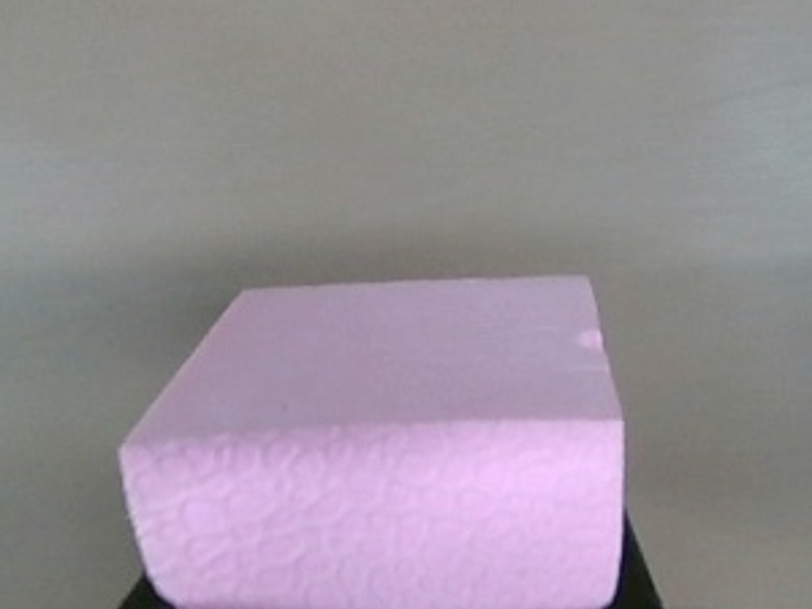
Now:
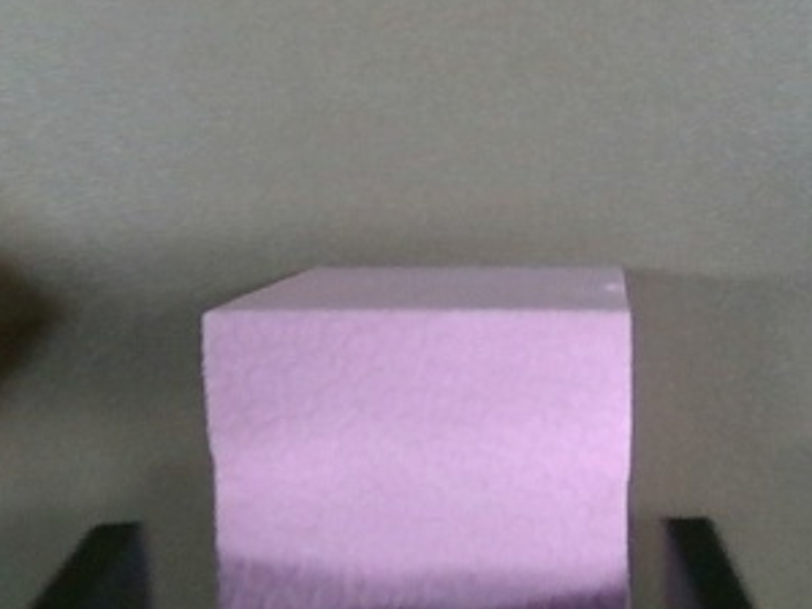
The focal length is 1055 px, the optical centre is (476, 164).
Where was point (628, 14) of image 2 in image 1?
out of view
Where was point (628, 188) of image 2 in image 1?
out of view
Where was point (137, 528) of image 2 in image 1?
on the gripper
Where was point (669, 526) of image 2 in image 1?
on the gripper
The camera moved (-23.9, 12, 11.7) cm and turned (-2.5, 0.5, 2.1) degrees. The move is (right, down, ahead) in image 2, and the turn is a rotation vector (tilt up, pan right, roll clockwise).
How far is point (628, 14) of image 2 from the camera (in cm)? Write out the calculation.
Same point in image 1: out of view, so can't triangulate
Estimated depth ≈ 20.1 cm
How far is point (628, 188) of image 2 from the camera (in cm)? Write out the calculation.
Same point in image 1: out of view, so can't triangulate
Estimated depth ≈ 20.2 cm
